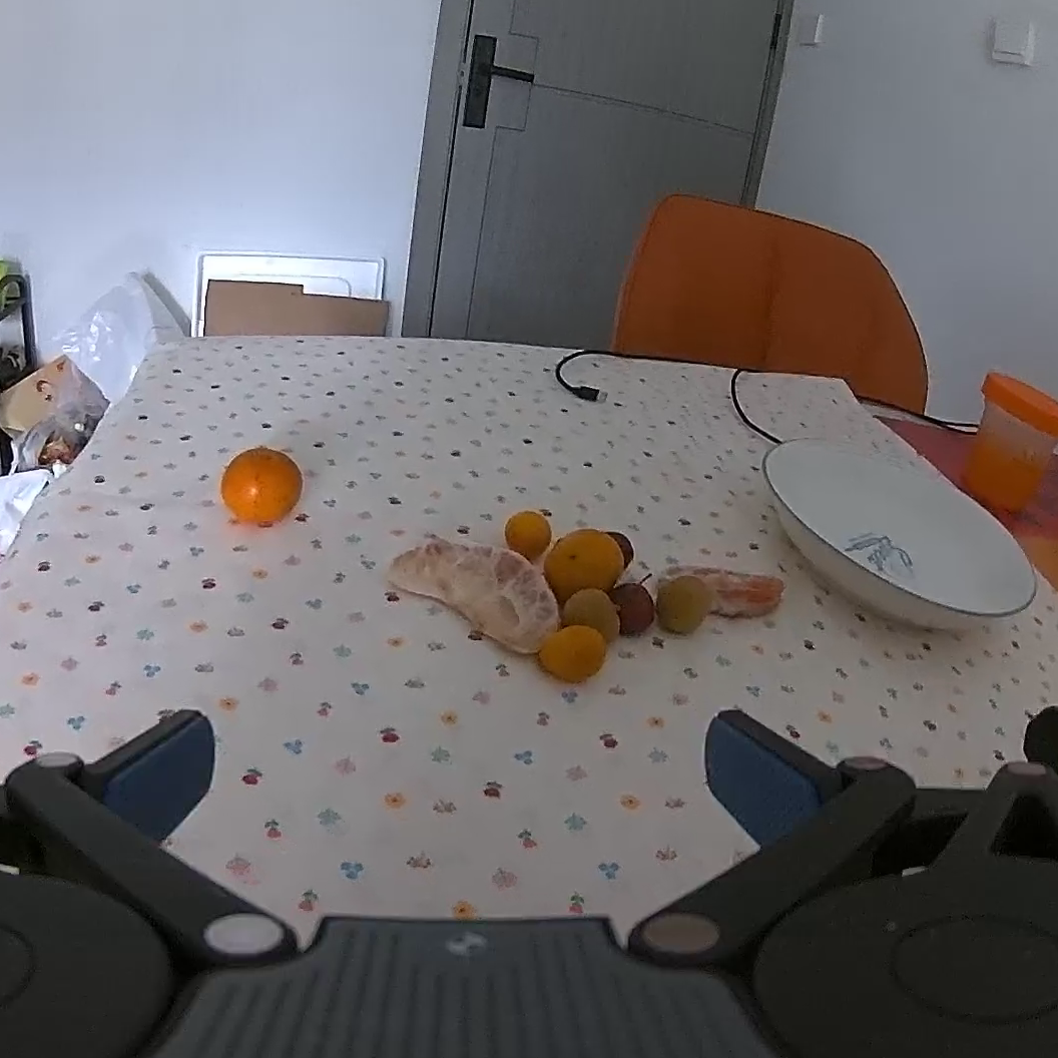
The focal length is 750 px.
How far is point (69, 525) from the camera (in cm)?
36.6
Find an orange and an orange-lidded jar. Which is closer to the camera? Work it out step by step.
Orange: at (262, 483), depth ≈ 37.6 cm
Orange-lidded jar: at (1020, 429), depth ≈ 53.5 cm
Compare the depths: 37.6 < 53.5
Answer: orange
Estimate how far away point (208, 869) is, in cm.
22.1
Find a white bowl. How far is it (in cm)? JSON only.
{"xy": [881, 528], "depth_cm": 47.4}
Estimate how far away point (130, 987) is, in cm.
5.0
